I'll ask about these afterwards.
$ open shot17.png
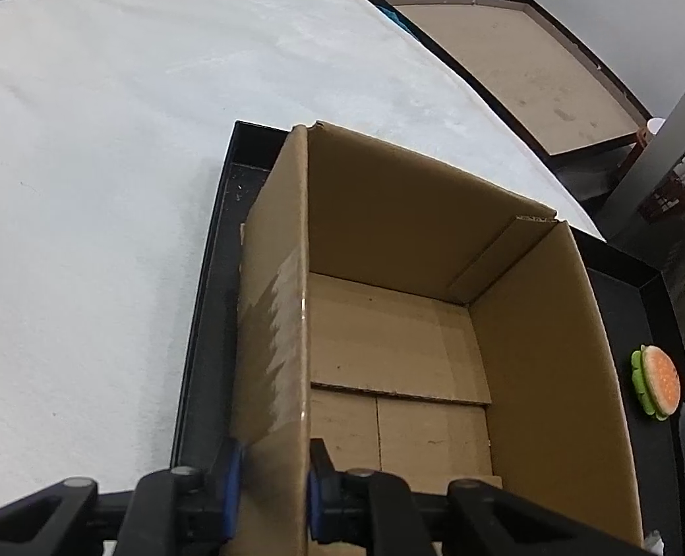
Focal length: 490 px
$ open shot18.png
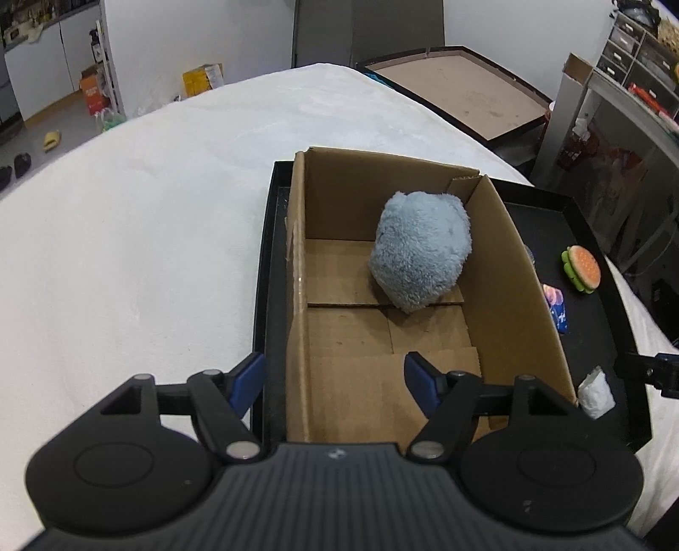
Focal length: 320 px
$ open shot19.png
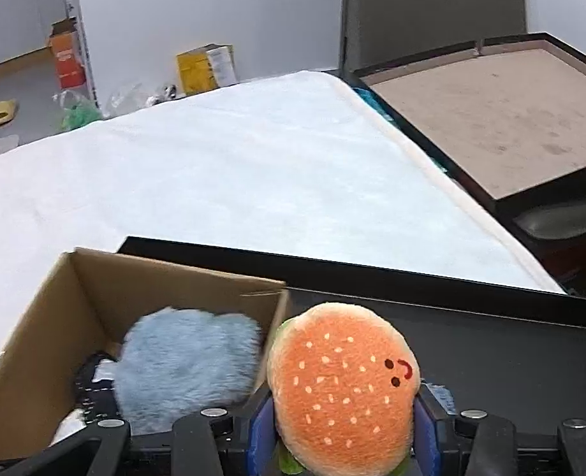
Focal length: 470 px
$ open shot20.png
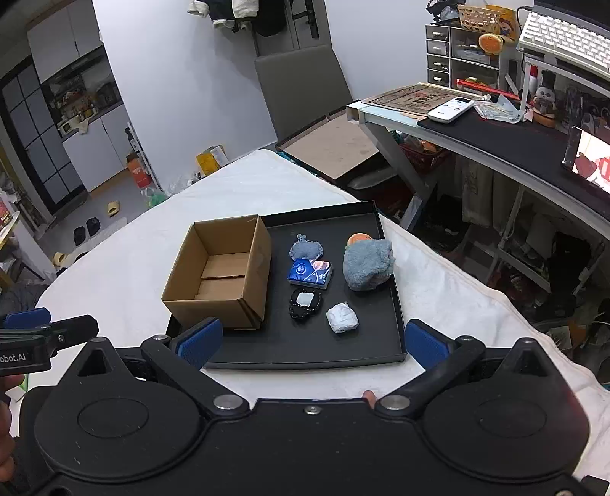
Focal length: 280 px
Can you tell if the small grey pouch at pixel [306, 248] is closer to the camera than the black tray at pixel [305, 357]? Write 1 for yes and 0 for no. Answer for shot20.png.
0
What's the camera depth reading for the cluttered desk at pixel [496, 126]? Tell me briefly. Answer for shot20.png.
405 millimetres, roughly.
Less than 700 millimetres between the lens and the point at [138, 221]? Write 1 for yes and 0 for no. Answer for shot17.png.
1
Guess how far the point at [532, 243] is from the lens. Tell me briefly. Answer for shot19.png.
The point at [532, 243] sits about 469 millimetres away.
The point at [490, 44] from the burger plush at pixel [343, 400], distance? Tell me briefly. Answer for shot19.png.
Roughly 790 millimetres.
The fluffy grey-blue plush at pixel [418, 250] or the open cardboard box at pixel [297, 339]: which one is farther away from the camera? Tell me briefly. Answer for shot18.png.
The fluffy grey-blue plush lies farther out.
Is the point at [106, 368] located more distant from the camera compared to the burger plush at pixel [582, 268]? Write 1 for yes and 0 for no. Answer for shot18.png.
0
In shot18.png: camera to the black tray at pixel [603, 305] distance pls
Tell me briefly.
Depth: 293 millimetres.
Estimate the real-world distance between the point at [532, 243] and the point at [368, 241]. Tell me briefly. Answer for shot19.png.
About 192 millimetres.
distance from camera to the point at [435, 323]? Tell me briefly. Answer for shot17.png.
Maybe 287 millimetres.
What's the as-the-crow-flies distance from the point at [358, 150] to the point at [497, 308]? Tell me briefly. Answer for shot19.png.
~266 millimetres
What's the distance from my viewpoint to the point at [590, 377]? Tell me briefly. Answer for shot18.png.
Its depth is about 224 millimetres.
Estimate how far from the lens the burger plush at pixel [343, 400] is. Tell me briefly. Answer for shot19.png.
I'd say 111 millimetres.
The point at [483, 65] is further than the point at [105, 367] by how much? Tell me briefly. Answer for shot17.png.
403 millimetres, approximately.
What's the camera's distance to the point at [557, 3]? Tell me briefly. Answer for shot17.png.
That's 797 millimetres.
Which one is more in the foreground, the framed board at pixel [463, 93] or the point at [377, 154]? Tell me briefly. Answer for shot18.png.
The closer one is the point at [377, 154].
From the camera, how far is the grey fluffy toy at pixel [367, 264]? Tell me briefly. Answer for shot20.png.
Somewhere near 447 millimetres.
